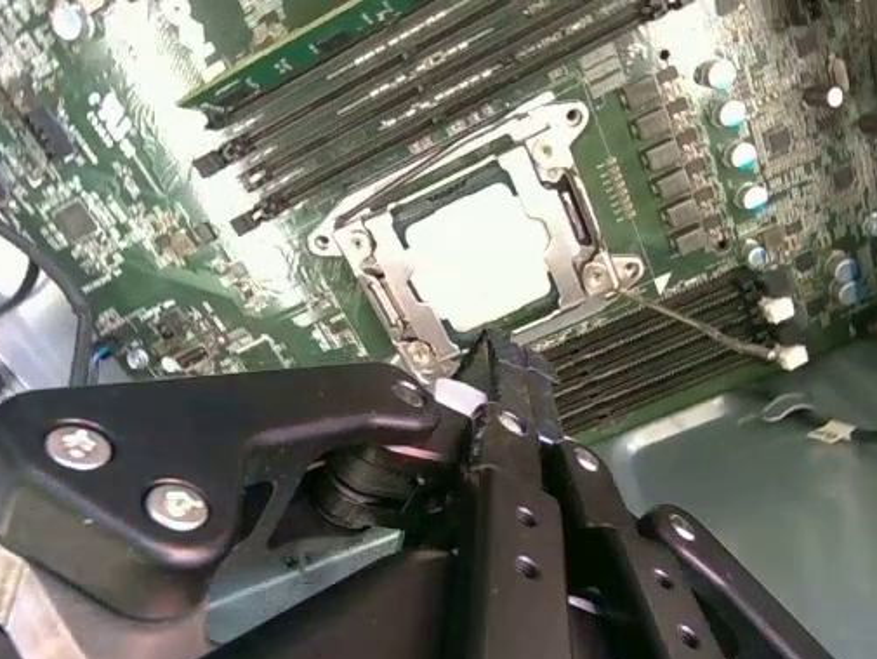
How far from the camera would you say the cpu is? roughly 235 millimeters
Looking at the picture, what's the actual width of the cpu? roughly 48 millimeters
